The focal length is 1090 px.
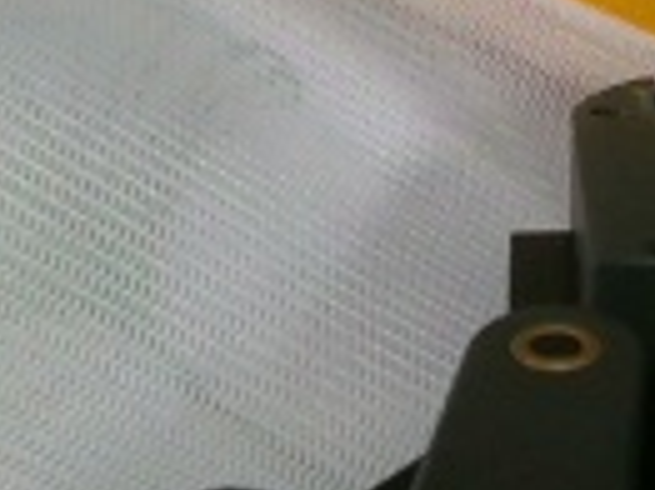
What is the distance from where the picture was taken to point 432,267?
10.5cm

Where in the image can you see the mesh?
(117, 187)

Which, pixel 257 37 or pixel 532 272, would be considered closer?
pixel 532 272

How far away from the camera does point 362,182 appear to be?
0.352 feet

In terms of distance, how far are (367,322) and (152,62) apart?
33 millimetres

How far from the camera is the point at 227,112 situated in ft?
0.357

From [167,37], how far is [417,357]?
4.0 centimetres

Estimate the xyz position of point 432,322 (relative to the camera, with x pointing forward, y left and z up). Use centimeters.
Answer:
(10.2, -1.0, -0.7)

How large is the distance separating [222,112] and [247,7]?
12mm

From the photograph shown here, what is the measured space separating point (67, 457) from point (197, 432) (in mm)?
10

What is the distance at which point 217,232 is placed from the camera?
104 millimetres

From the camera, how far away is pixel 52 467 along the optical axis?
0.315 ft

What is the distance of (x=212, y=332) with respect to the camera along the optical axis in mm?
101

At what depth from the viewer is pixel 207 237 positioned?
0.104 metres

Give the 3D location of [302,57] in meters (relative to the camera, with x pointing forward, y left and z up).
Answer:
(0.112, 0.002, 0.019)

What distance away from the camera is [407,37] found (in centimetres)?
11.3
